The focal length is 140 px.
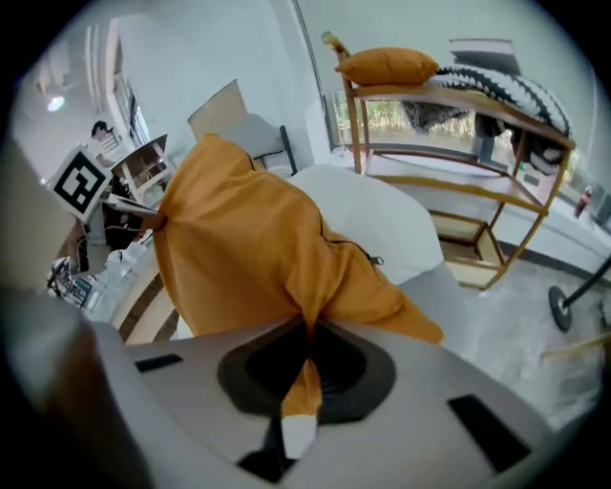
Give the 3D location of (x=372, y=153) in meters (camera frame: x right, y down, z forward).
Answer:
(0.253, -0.367, 0.497)

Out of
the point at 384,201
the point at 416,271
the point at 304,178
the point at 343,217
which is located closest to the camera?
the point at 416,271

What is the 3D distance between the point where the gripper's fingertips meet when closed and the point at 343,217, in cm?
29.8

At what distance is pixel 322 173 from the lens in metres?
0.385

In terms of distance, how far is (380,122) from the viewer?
0.627 metres

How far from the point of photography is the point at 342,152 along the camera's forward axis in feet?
2.377

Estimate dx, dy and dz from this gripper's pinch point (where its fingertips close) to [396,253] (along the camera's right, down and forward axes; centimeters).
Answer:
(19.8, -3.3, 18.4)

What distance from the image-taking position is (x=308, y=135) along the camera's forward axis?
1.936 ft

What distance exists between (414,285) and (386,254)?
0.302ft

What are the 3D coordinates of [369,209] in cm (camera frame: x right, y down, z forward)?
(14.3, -8.3, 32.4)

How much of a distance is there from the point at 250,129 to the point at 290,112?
0.828 feet

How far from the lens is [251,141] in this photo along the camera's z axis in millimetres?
668

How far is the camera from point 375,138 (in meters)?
0.693

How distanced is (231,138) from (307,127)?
0.432 m

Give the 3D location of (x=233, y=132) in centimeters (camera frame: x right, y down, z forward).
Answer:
(-42.1, -62.1, 62.4)

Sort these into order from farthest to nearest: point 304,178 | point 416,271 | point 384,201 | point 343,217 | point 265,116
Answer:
point 265,116
point 304,178
point 343,217
point 384,201
point 416,271

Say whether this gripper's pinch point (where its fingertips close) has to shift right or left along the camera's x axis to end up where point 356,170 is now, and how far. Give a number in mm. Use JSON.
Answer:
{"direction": "right", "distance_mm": 138}

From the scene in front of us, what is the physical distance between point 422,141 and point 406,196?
2.205 feet

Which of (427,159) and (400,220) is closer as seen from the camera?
(400,220)

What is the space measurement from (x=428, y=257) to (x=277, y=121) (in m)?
0.830

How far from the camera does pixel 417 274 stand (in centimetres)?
26.9

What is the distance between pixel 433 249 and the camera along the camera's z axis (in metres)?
0.257

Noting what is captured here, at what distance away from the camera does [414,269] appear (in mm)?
271

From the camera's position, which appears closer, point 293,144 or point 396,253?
point 396,253

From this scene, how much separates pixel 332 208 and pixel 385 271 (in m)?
0.202
